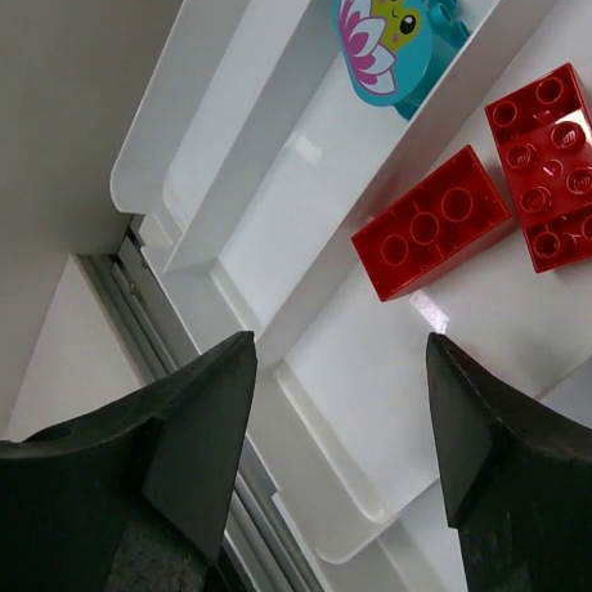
With 12 o'clock as straight ahead, which is closer to the direction of the shallow white plastic tray at pixel (182, 116) for a viewer at the camera looking where it looks: 9 o'clock or 3 o'clock?
Answer: 9 o'clock
To bring the flower at pixel (395, 19) to the middle of the view, should the image content be dragged right or left?
Answer: Left
